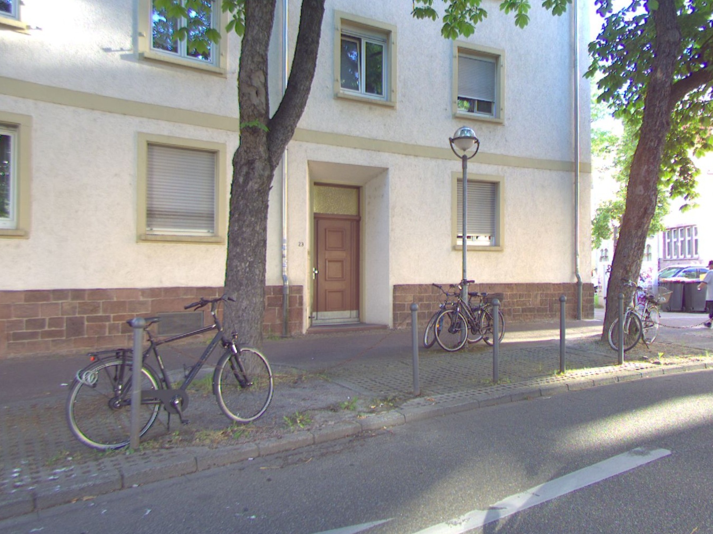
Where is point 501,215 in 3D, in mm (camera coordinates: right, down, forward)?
(3565, -1205, 12579)

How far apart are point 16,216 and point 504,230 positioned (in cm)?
986

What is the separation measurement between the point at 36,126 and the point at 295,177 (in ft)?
14.2

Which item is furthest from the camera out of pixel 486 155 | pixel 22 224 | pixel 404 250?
pixel 486 155

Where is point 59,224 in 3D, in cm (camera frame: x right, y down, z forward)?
(-462, -65, 837)

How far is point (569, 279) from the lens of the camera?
520 inches

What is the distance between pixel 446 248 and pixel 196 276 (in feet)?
18.3

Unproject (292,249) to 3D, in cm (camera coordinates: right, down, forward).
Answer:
(-126, -34, 1042)

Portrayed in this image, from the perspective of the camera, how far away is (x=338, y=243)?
1172 centimetres

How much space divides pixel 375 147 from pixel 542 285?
5425 millimetres

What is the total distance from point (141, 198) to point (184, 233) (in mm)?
939

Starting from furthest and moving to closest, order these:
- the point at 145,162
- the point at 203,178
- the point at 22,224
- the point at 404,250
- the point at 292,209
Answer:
the point at 404,250, the point at 292,209, the point at 203,178, the point at 145,162, the point at 22,224

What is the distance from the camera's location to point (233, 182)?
20.6 feet

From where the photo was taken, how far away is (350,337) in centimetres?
1006

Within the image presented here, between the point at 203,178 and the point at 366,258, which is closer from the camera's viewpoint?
the point at 203,178

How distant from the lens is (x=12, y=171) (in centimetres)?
817

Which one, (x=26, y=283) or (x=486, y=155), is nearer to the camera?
(x=26, y=283)

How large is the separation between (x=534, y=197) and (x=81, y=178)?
32.3 ft

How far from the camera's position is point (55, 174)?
8330mm

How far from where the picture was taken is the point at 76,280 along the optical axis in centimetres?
849

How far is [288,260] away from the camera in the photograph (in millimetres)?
10373

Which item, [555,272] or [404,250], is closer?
[404,250]

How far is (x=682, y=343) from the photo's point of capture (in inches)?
363
